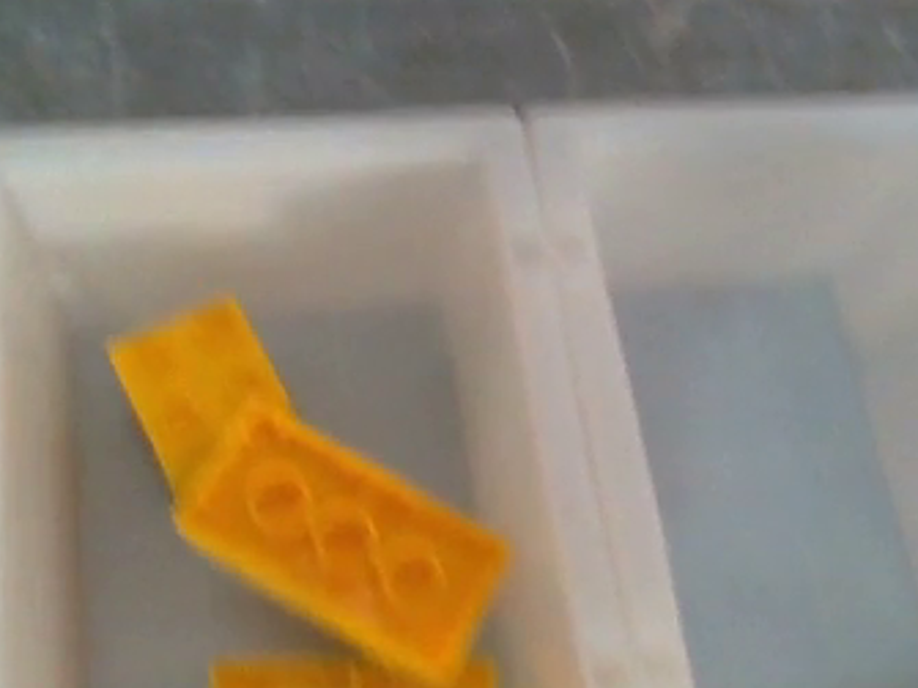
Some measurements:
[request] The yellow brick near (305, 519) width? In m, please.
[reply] 0.033
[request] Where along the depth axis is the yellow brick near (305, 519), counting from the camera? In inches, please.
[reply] 8.8
